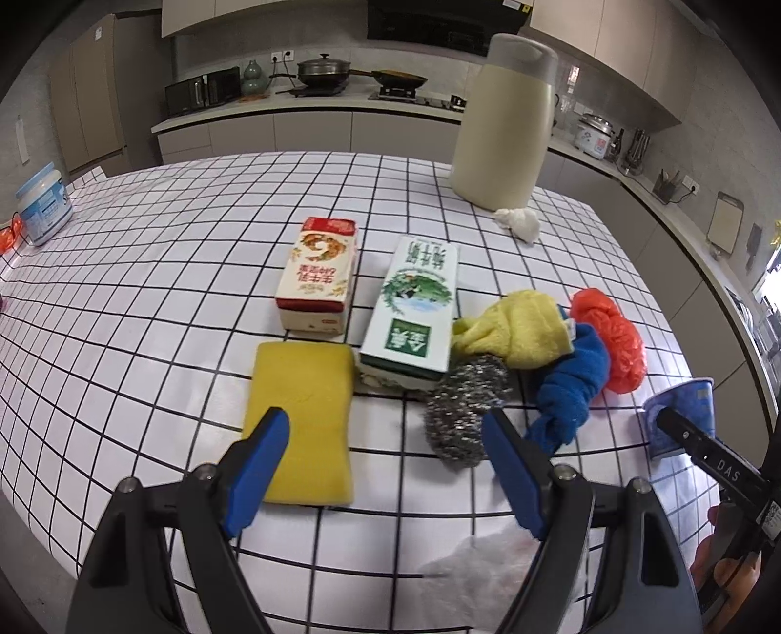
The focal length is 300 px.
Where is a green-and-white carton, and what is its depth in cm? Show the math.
Location: (415, 307)
Opposite edges: (374, 308), (453, 317)
Size in pixels = √((453 - 374)² + (317 - 308)²) = 80 px
Actual size ≈ 5.3 cm
Distance from the camera = focal length × actual size / size in pixels = 300 × 5.3 / 80 = 19.9 cm
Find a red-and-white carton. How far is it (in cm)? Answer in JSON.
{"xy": [320, 276], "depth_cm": 21.7}
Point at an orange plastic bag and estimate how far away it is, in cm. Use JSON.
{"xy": [610, 342], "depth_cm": 18.9}
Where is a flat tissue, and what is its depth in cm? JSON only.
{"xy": [479, 571], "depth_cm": 12.8}
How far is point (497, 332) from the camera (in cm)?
18.1
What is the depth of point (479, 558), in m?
0.134
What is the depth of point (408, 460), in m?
0.173
